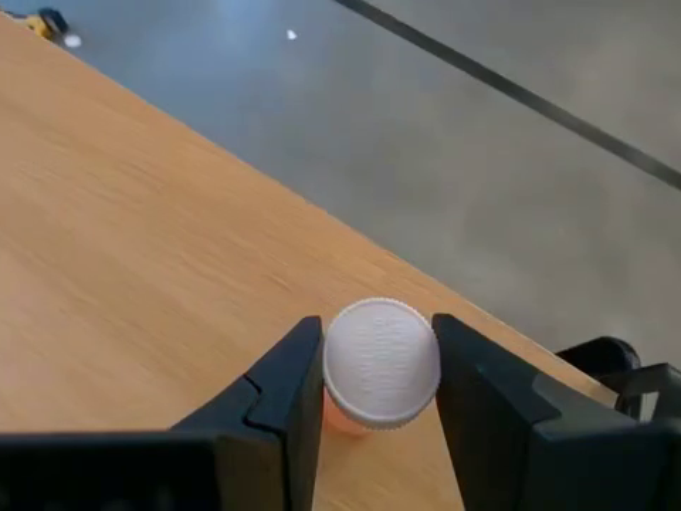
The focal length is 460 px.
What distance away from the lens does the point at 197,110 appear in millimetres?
1379

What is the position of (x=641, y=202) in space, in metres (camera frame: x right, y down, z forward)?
(0.977, -0.172, 1.486)

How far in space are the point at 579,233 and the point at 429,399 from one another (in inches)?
58.32

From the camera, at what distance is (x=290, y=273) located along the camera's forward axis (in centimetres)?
17.4

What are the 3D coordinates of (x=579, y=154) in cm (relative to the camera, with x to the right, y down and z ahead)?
(79.9, -33.9, 153.4)

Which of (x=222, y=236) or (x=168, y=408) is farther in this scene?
(x=222, y=236)

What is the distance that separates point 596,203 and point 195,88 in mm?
1311

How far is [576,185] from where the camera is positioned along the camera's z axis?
147.4 cm

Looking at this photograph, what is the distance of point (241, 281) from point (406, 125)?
1.393m

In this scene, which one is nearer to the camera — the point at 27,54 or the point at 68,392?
the point at 68,392

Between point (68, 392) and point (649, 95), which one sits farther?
point (649, 95)

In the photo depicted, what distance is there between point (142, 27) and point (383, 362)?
5.637 ft

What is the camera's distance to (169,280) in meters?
0.166

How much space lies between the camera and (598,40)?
181.0cm

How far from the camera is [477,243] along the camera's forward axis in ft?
4.338

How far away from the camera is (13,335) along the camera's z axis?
15.0cm

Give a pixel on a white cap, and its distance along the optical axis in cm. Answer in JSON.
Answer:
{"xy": [380, 361], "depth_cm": 9.6}

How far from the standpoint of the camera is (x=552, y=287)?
4.251ft
